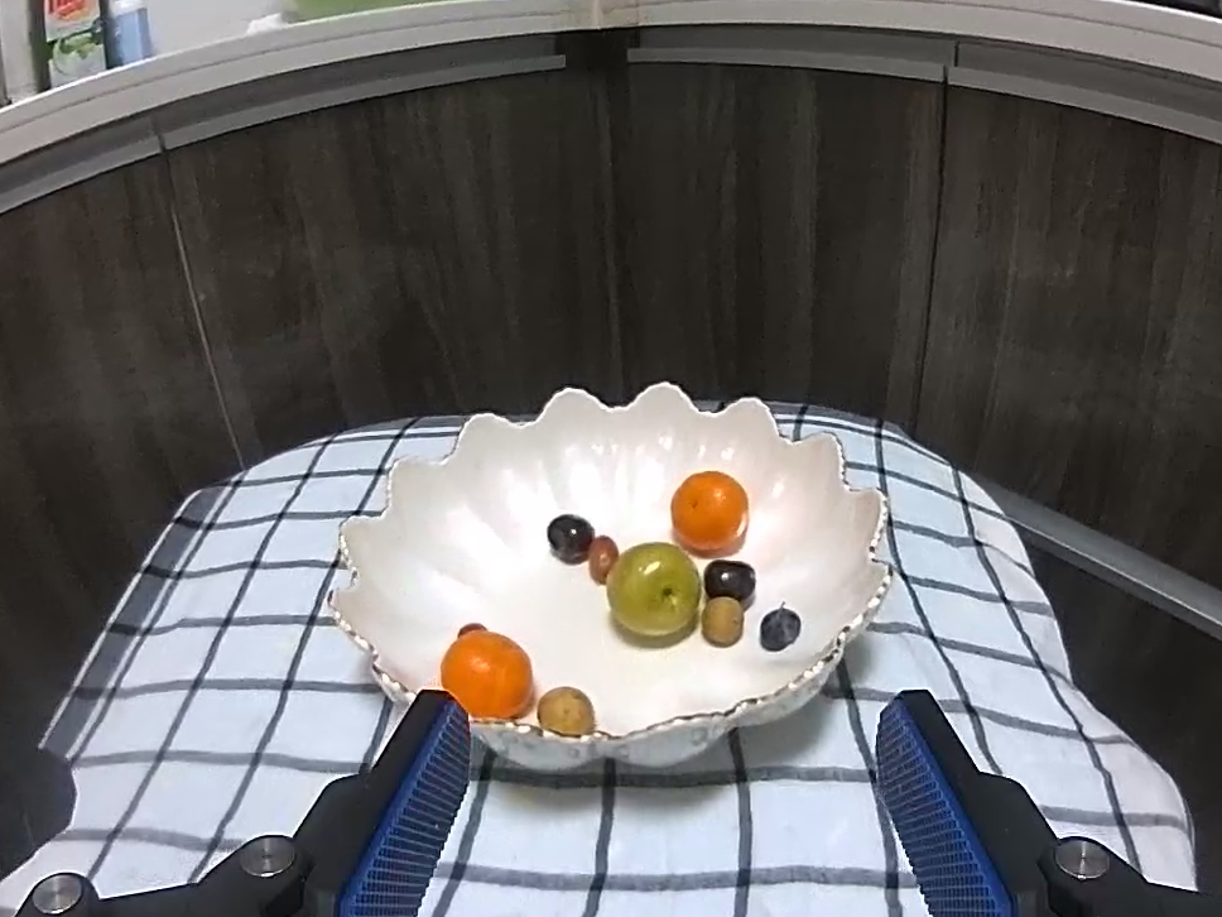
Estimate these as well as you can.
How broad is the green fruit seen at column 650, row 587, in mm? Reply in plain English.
The span of the green fruit seen at column 650, row 587 from edge to edge is 46 mm.
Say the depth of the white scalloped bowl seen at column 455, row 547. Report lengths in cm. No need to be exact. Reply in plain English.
The white scalloped bowl seen at column 455, row 547 appears at a camera distance of 45 cm.
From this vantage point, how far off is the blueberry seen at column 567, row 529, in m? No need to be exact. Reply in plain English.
From where the picture was taken, the blueberry seen at column 567, row 529 is about 0.45 m away.
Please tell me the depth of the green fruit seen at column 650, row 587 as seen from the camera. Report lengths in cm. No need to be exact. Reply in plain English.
From the viewpoint of this photo, the green fruit seen at column 650, row 587 is 38 cm away.
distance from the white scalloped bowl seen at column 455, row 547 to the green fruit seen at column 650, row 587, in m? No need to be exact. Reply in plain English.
The actual distance between the white scalloped bowl seen at column 455, row 547 and the green fruit seen at column 650, row 587 is close to 0.14 m.
